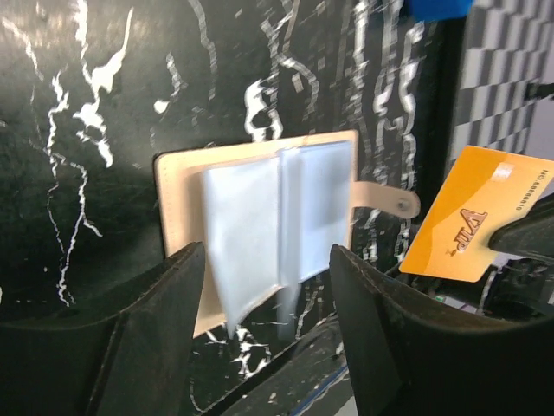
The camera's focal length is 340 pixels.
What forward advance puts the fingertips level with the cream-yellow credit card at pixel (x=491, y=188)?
0.041m.
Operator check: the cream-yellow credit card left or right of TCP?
Right.
